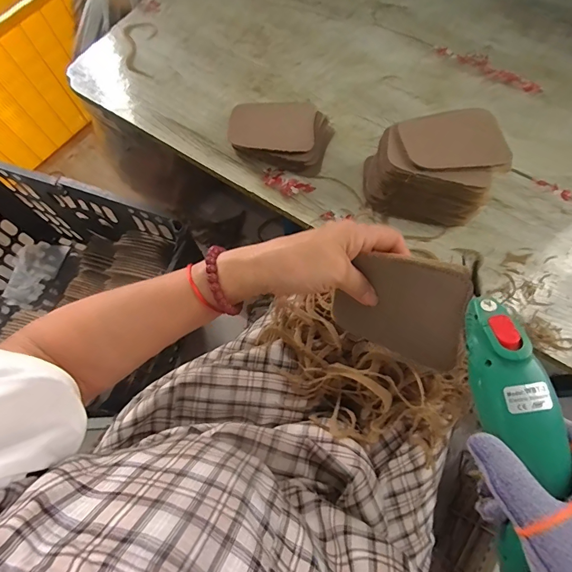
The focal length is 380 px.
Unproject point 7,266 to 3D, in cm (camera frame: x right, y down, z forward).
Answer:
(-63.2, -4.5, 87.2)

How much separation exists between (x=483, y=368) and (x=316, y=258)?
0.134 meters

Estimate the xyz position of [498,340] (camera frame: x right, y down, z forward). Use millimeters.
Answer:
(132, 34, 239)

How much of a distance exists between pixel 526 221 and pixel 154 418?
52.5 centimetres

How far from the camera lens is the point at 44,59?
42.06 inches

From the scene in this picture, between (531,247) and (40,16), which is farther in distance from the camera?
(40,16)

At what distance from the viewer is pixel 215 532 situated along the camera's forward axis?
0.192 meters

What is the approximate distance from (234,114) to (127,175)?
65.3 centimetres

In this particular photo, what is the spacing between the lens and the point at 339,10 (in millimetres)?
649

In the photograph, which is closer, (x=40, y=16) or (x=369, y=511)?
(x=369, y=511)

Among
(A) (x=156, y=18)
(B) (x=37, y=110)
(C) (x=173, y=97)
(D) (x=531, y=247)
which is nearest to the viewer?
(D) (x=531, y=247)

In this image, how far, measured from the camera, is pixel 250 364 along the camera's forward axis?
1.464 ft

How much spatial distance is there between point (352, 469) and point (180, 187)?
90.8 cm

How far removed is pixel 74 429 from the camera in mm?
253

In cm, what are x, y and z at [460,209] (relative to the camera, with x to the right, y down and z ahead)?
(21.4, -9.3, 47.1)

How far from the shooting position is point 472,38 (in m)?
0.617

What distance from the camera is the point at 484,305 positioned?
0.839ft

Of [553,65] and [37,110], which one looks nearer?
[553,65]

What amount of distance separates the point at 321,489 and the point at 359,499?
0.038m

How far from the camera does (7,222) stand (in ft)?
2.751

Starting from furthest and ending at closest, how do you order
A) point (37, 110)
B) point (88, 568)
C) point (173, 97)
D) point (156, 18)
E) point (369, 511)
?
point (37, 110)
point (156, 18)
point (173, 97)
point (369, 511)
point (88, 568)

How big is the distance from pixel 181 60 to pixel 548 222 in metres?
0.595

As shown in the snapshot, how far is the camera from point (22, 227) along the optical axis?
2.872 ft
